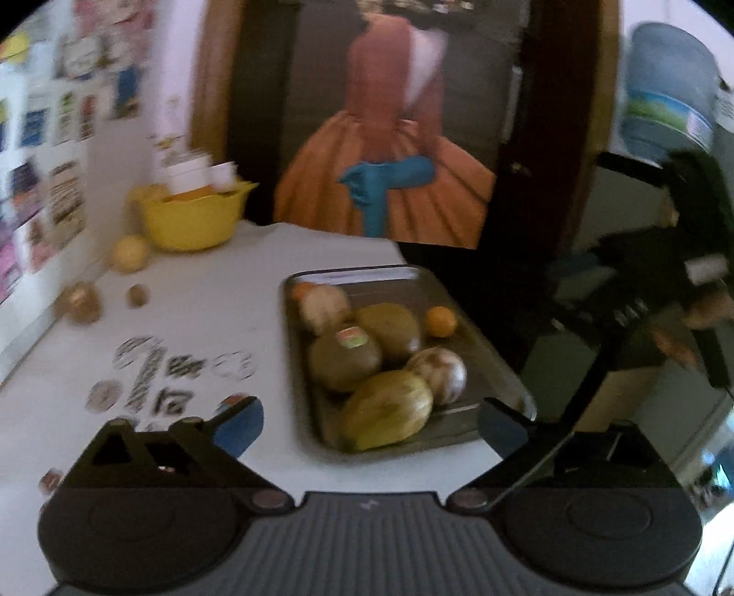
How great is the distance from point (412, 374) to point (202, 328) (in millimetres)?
233

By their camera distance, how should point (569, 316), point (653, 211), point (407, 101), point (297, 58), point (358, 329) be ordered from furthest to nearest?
point (407, 101), point (297, 58), point (653, 211), point (358, 329), point (569, 316)

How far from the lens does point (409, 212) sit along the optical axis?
3.003 feet

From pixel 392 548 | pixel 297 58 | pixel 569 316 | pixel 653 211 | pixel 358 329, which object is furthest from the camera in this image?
pixel 297 58

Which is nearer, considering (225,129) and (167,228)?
(167,228)

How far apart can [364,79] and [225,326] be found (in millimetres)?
717

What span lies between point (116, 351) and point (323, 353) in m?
0.220

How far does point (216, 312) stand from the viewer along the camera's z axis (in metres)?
0.367

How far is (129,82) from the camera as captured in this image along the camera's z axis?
0.338 m

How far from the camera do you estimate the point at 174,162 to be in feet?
1.391

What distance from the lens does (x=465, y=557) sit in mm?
43

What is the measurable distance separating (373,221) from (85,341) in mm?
770

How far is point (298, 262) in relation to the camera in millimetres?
518

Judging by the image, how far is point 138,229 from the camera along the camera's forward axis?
497mm

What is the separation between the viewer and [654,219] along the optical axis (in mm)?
487

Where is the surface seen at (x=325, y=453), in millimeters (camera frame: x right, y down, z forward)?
(-30, 92, 217)

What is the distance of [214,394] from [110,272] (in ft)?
1.067

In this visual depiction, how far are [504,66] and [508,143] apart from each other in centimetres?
24.1

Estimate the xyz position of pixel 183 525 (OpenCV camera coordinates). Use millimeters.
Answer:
(-34, 38, 46)

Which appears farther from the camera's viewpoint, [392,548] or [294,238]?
[294,238]

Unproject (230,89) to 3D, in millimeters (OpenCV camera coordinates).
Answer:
(-272, -445, 512)

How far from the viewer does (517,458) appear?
0.073 meters

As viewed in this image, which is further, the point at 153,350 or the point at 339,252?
the point at 339,252
